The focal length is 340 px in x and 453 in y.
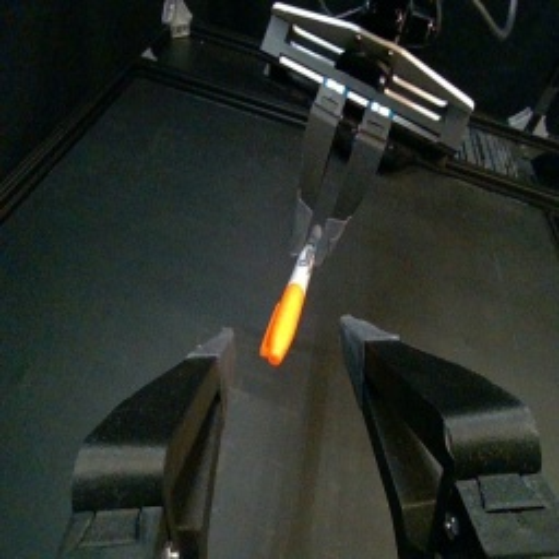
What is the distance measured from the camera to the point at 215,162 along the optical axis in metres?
0.504

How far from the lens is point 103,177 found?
0.456m

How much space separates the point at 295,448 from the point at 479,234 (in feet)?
1.267

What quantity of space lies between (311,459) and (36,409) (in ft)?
0.808

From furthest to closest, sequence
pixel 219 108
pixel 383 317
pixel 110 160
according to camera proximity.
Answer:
1. pixel 219 108
2. pixel 110 160
3. pixel 383 317

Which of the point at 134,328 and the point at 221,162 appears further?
the point at 221,162

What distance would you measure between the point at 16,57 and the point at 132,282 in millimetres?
272

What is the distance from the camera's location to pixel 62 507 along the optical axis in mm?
264

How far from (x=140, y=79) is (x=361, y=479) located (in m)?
0.582

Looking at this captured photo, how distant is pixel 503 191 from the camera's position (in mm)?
580

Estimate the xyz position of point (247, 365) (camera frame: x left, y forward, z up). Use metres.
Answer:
(0.032, 0.347, -0.062)

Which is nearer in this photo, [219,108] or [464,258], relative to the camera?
[464,258]

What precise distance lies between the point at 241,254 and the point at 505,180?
0.478 meters

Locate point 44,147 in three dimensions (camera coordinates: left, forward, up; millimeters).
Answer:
(317, 457, 138)

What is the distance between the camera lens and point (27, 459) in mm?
277

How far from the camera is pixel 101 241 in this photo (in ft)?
1.316

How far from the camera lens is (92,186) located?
444 mm

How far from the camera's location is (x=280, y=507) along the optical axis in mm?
286

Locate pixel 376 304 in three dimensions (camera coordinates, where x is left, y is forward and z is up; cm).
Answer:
(-11.7, 41.2, -1.9)

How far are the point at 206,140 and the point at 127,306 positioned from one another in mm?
254

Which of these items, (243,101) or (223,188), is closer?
(223,188)

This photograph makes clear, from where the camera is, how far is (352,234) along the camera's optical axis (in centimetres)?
47.0

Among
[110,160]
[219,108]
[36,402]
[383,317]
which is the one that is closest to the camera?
[36,402]
